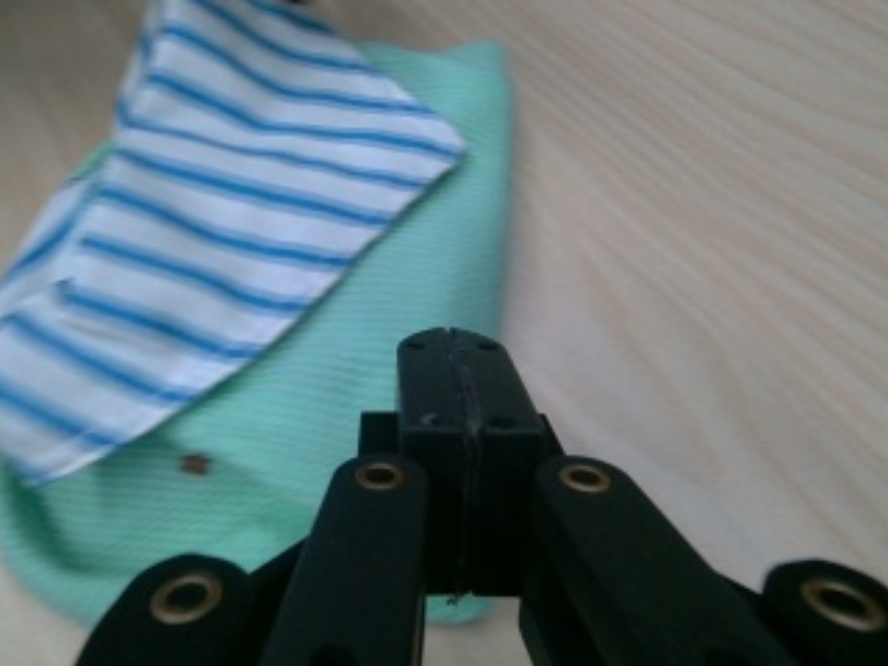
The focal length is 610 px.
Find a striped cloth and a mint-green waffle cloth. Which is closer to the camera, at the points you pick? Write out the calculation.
Striped cloth: at (276, 148), depth: about 18.7 cm
Mint-green waffle cloth: at (90, 528), depth: about 14.1 cm
Depths: 14.1 < 18.7
Answer: mint-green waffle cloth
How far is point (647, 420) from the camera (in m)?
0.15
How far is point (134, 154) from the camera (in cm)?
18.1
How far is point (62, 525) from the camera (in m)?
0.14
